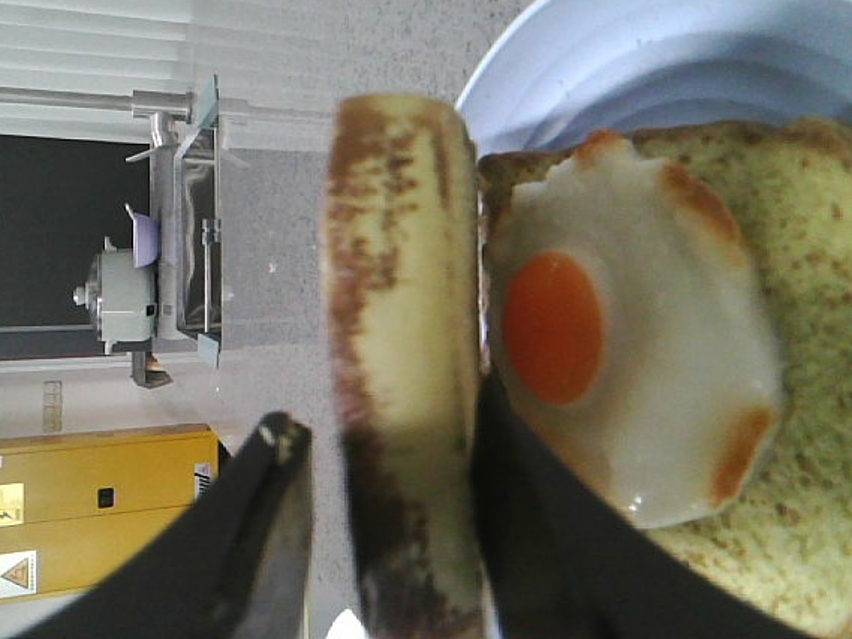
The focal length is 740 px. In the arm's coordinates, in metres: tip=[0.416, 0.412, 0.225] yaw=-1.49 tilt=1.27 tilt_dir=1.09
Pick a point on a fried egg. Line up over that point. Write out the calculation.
Fried egg: at (631, 356)
Going straight down, the gripper lands at: (735, 448)
Error right in the image ~ -0.023 m
Error up in the image ~ 0.018 m
Image right, in the arm's axes = (cos(yaw), sin(yaw)) = (cos(-1.49), sin(-1.49)) = (0.081, -0.997)
Image up, in the arm's axes = (-sin(yaw), cos(yaw)) = (0.997, 0.081)
Move = error right * image right + error up * image up = -0.023 * (0.081, -0.997) + 0.018 * (0.997, 0.081) = (0.016, 0.024) m
Goal = tip + move = (0.416, 0.412) + (0.016, 0.024) = (0.432, 0.436) m
Length of the move = sqrt(0.016**2 + 0.024**2) = 0.029 m
Lined up already (within 0.02 m)? 0.029 >= 0.02, so no
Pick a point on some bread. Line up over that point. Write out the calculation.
Bread: at (402, 356)
Going straight down, the gripper lands at: (735, 448)
Error right in the image ~ 0.017 m, after correcting for the viewing angle (in raw pixels, the point is left of the landing spot)
Error up in the image ~ 0.016 m
Image right, in the arm's axes = (cos(yaw), sin(yaw)) = (cos(-1.49), sin(-1.49)) = (0.081, -0.997)
Image up, in the arm's axes = (-sin(yaw), cos(yaw)) = (0.997, 0.081)
Move = error right * image right + error up * image up = 0.017 * (0.081, -0.997) + 0.016 * (0.997, 0.081) = (0.017, -0.016) m
Goal = tip + move = (0.416, 0.412) + (0.017, -0.016) = (0.433, 0.396) m
Length of the move = sqrt(0.017**2 + (-0.016)**2) = 0.023 m
Lined up already (within 0.02 m)? 0.023 >= 0.02, so no
